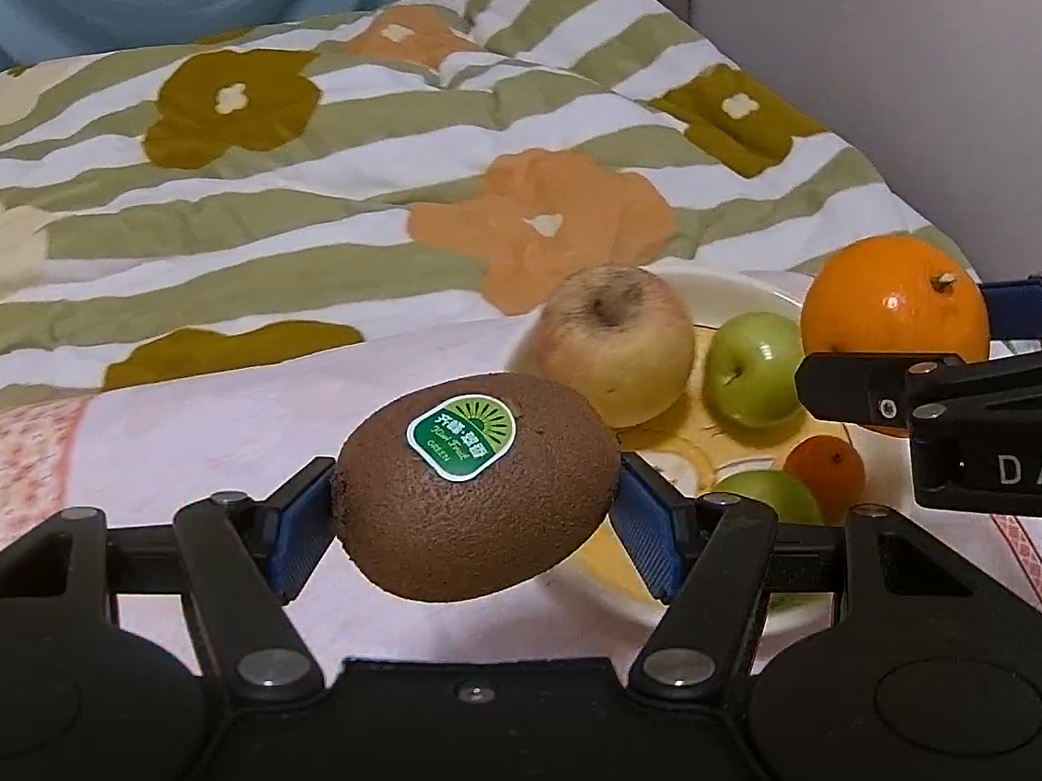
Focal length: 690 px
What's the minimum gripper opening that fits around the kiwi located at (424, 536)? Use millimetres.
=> approx. 60 mm
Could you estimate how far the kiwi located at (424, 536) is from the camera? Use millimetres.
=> approx. 122 mm
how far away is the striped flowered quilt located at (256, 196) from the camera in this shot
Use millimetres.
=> approx. 749 mm
